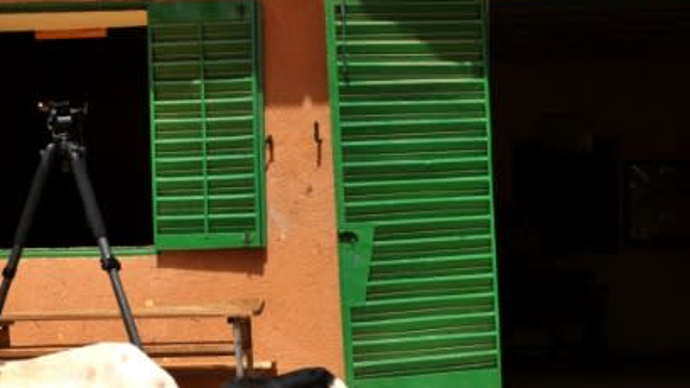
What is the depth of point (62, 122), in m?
7.207
